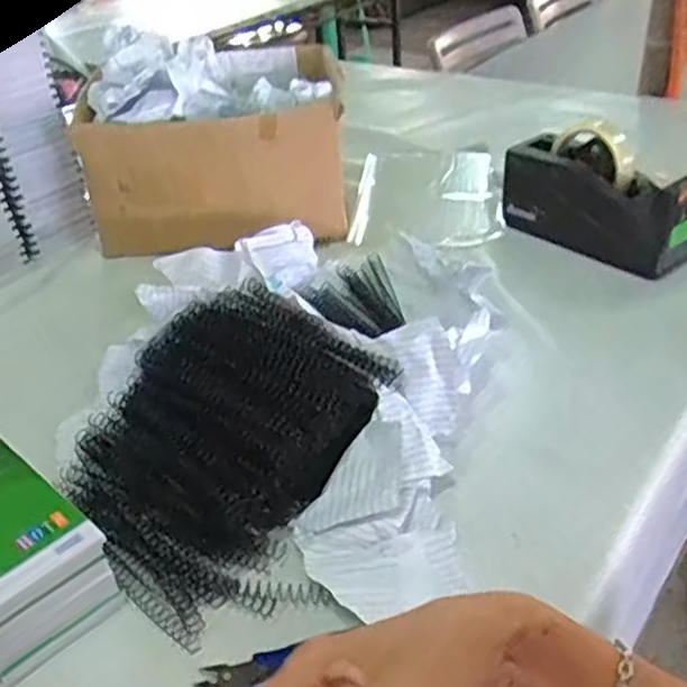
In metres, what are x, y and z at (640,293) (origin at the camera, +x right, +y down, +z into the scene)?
(0.288, -0.049, 0.709)

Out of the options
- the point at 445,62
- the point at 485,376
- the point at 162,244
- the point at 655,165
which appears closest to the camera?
the point at 485,376

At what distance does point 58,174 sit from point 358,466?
536 millimetres

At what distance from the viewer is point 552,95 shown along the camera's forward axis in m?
1.175

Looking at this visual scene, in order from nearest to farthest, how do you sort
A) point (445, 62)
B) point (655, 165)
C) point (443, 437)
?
point (443, 437) < point (655, 165) < point (445, 62)

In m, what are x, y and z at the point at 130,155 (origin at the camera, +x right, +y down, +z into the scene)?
(-0.219, -0.194, 0.752)

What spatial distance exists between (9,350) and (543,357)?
19.92 inches

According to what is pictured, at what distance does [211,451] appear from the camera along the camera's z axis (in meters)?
0.499

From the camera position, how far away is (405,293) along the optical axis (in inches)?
28.79

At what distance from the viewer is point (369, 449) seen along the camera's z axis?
0.505m

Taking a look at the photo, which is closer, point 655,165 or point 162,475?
point 162,475

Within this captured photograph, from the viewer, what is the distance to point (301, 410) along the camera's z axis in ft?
1.626

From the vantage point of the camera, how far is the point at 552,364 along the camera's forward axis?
649mm

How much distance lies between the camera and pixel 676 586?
122.9 centimetres

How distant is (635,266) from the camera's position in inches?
28.65

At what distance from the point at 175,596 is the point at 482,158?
680 mm

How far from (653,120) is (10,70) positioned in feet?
2.995

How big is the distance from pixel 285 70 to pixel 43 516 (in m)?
0.653

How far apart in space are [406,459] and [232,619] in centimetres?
15.5

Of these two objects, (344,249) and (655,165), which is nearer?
(344,249)

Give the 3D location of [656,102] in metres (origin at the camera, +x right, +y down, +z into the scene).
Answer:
(0.480, -0.370, 1.122)

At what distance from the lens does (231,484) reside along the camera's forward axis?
48.1cm

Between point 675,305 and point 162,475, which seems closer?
point 162,475
